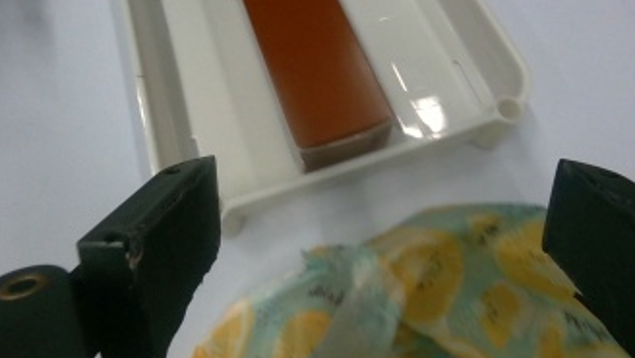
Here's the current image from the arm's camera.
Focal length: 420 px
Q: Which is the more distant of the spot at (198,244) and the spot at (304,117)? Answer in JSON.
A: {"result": "spot at (304,117)"}
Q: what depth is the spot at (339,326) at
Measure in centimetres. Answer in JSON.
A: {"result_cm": 14.1}
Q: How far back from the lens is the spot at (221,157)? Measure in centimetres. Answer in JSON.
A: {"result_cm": 25.2}
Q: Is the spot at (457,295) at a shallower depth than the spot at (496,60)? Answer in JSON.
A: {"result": true}
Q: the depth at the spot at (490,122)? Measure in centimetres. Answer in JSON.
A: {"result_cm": 21.7}
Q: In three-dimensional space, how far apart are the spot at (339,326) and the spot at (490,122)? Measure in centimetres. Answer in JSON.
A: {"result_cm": 13.8}
